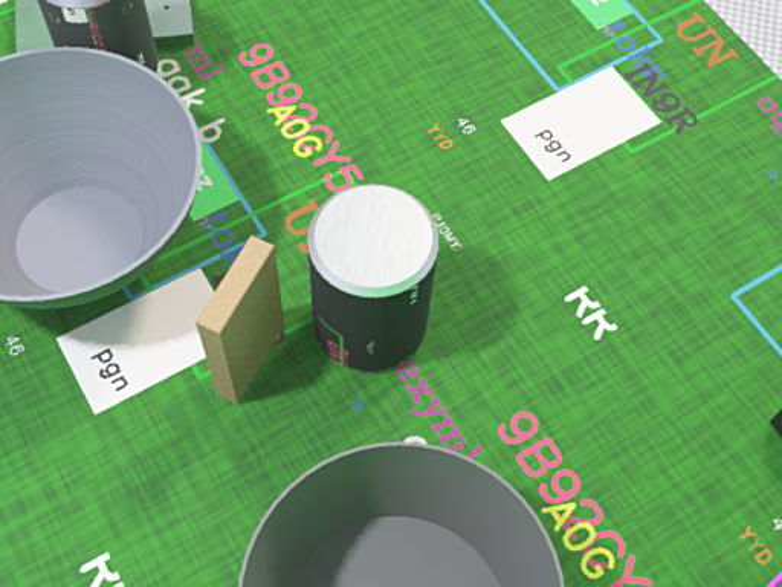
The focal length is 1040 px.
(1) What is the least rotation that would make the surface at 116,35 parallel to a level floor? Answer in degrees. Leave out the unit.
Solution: 90
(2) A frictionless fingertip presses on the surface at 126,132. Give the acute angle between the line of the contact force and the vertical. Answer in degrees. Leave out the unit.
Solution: 59
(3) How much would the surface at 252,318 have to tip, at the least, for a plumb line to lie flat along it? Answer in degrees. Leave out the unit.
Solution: 0
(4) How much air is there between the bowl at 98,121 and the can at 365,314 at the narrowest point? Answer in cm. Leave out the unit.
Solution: 7
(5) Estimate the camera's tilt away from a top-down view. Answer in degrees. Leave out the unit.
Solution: 28
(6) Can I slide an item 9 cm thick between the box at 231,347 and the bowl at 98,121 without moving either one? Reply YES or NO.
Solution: NO
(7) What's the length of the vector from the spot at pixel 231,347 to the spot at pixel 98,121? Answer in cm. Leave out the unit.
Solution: 21
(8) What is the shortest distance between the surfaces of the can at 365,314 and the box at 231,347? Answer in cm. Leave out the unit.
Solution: 2
